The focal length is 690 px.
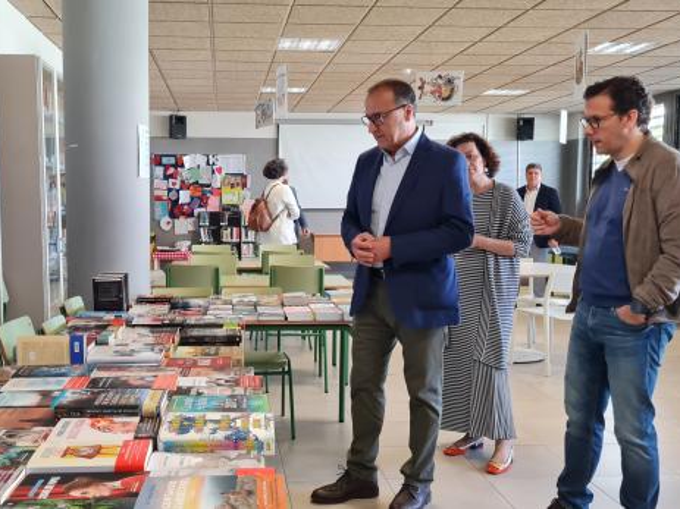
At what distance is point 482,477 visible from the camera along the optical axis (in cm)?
332

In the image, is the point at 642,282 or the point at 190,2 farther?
the point at 190,2

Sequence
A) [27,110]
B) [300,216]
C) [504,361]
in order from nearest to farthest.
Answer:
[504,361] → [27,110] → [300,216]

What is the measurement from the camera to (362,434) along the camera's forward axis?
2.78m

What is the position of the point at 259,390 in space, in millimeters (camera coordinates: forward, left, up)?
(1972, 234, -395)

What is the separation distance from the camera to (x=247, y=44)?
7139 mm

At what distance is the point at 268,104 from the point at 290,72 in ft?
1.95

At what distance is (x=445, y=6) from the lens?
233 inches

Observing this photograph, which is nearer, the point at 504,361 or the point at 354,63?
the point at 504,361

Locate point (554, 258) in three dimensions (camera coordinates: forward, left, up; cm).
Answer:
(807, -242, -5)

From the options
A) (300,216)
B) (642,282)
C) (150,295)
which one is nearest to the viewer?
(642,282)

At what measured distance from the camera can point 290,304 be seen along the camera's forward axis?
12.7 ft

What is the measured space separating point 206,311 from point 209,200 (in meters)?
9.36

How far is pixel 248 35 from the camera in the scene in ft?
22.2

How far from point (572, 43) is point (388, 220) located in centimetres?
564

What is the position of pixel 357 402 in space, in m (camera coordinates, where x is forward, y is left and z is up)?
(2.76, -0.07, -0.59)

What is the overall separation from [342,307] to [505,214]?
104 centimetres

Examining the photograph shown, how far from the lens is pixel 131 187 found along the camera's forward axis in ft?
13.3

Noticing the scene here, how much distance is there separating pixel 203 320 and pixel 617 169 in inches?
72.9

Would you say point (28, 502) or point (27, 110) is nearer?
point (28, 502)

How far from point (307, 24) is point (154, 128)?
6.83 metres

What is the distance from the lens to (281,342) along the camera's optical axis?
643cm

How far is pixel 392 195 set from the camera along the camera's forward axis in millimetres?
2644
